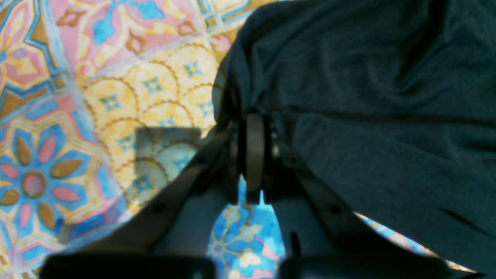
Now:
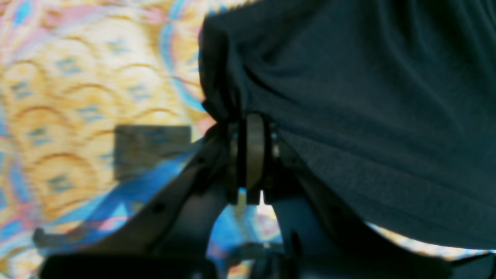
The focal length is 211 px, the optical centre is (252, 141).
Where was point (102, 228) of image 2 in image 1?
hidden
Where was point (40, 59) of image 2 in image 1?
[131, 79]
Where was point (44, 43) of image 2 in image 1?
[135, 66]
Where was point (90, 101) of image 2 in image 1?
[169, 115]
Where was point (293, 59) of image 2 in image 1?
[341, 82]
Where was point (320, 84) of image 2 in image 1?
[364, 105]
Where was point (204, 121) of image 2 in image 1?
hidden
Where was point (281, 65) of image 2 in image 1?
[330, 88]
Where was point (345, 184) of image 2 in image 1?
[384, 196]
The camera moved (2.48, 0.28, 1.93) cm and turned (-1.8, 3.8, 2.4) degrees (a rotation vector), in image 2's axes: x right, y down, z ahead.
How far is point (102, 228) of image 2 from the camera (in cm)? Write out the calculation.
In image 1: hidden, so can't triangulate
Estimated depth ≈ 11.7 cm
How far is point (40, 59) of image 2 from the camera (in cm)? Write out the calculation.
In image 1: (131, 79)
Lens distortion: small
Corrected for the turn = (131, 79) rotated by (1.8, -3.8, -2.4) degrees = (108, 75)
Parallax in x = 108 - 40 = 68 px
Pixels from centre = 108 - 252 = -144 px
Depth = (focal length * move right - pixels from centre * move ahead) / parallax = (211 * 2.48 - (-144) * 1.93) / 68 = (523.28 - (-277.92)) / 68 = 801.2 / 68 = 11.8 cm
